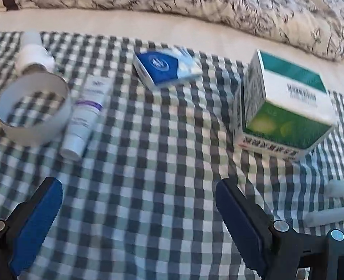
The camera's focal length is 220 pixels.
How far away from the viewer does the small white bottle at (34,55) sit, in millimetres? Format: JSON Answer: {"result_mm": 204}
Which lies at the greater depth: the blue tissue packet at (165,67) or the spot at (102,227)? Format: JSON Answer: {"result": "blue tissue packet at (165,67)"}
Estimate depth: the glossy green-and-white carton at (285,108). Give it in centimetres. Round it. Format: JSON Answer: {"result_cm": 17}
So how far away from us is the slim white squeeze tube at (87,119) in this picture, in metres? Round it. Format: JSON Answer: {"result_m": 0.20}
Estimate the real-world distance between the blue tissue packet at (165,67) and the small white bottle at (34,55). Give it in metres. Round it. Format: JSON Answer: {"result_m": 0.15}
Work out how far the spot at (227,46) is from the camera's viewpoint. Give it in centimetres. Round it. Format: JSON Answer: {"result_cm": 35}
